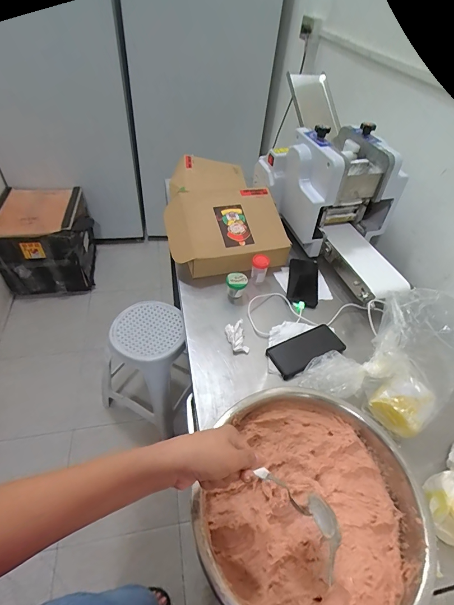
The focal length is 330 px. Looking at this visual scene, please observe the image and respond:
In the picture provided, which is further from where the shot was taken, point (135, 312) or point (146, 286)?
point (146, 286)

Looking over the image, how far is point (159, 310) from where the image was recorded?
1205 mm

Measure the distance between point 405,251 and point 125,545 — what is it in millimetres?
1284

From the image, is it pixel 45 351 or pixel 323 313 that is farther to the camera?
pixel 45 351

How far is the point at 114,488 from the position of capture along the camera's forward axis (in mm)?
306

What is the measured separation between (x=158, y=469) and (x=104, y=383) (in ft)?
3.655

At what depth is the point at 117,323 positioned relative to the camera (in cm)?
114.9

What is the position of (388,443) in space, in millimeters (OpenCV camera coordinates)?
(224, 196, 454)

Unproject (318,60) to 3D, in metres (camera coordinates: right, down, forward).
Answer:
(0.346, -0.921, 1.239)

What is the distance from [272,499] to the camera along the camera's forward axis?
440mm

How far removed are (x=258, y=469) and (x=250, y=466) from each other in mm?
13

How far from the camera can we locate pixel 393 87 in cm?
109.7

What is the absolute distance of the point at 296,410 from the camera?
507 mm

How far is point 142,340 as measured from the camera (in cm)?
112.4

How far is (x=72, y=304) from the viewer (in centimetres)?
175.0

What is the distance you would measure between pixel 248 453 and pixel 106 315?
150.1cm

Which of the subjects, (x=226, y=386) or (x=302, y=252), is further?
(x=302, y=252)

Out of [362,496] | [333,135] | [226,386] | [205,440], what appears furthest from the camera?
[333,135]

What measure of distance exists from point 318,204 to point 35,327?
150.2 cm

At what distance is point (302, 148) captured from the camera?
0.821 metres

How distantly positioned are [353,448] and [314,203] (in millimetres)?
550

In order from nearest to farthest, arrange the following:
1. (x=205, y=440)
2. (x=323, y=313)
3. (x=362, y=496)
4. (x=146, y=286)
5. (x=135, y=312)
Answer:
(x=205, y=440)
(x=362, y=496)
(x=323, y=313)
(x=135, y=312)
(x=146, y=286)

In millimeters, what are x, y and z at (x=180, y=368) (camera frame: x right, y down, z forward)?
(-194, 279, 1373)
